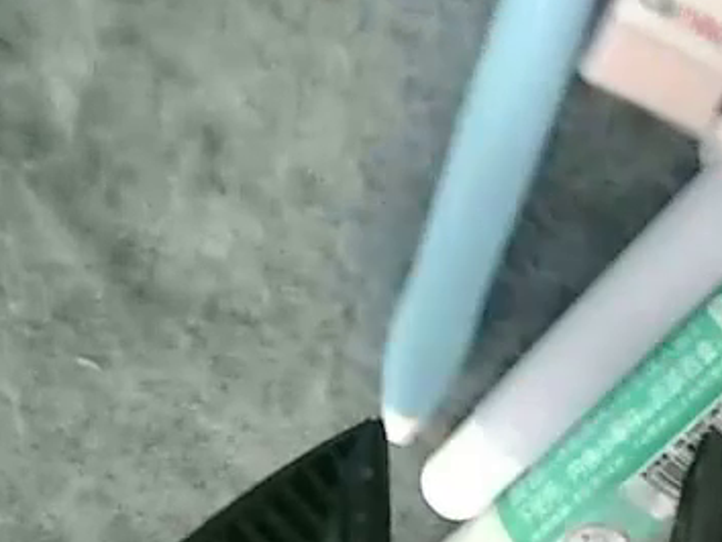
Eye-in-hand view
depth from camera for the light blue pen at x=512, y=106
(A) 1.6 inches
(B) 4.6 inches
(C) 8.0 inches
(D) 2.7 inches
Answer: (B)
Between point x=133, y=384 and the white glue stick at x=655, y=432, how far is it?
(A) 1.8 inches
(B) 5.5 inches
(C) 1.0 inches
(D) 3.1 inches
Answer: (D)
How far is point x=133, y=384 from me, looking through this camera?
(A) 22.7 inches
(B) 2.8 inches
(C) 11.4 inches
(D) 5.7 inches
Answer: (D)
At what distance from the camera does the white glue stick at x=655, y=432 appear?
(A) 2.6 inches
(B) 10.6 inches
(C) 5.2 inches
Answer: (C)
